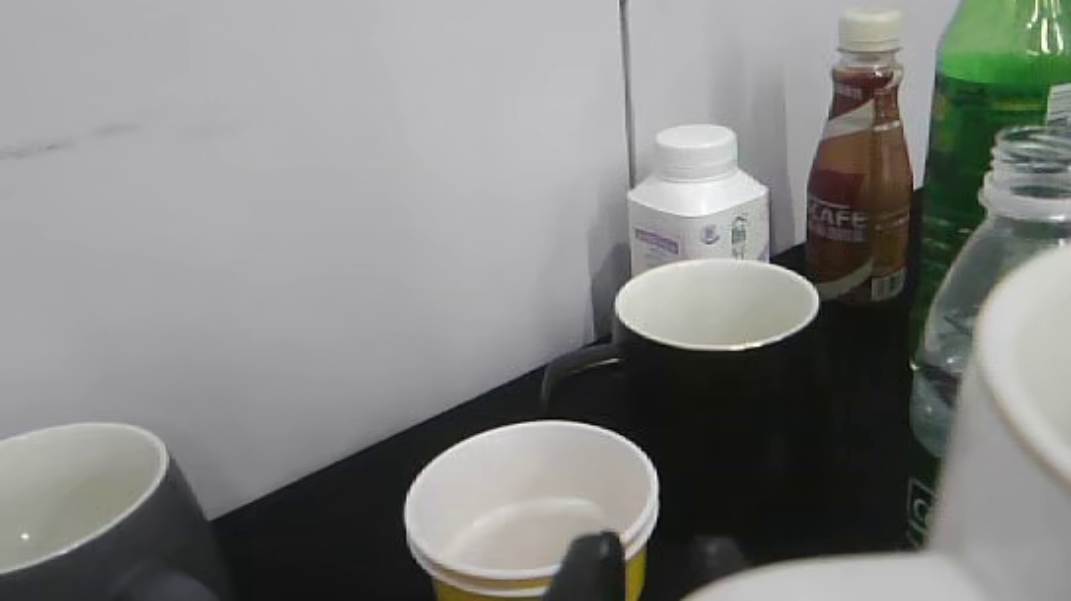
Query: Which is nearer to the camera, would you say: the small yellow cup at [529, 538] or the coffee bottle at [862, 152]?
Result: Of the small yellow cup at [529, 538] and the coffee bottle at [862, 152], the one in front from the camera's view is the small yellow cup.
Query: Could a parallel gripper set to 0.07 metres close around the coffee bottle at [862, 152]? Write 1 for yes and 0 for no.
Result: 1
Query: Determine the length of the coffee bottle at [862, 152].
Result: The physical length of the coffee bottle at [862, 152] comes to roughly 0.138 metres.
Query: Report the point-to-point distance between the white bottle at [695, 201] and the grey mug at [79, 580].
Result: The distance of the white bottle at [695, 201] from the grey mug at [79, 580] is about 0.264 metres.
